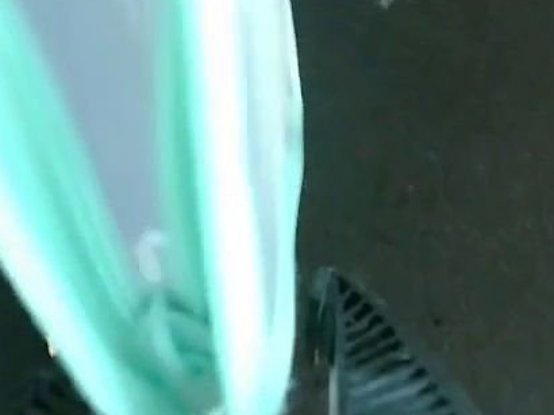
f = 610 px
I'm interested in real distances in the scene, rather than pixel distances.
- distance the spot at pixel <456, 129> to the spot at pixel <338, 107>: 6.1 cm.
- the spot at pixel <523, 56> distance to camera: 32.4 cm.
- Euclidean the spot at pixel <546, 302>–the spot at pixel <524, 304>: 1.2 cm.
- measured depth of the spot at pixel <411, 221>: 30.5 cm.
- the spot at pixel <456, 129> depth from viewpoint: 31.4 cm.
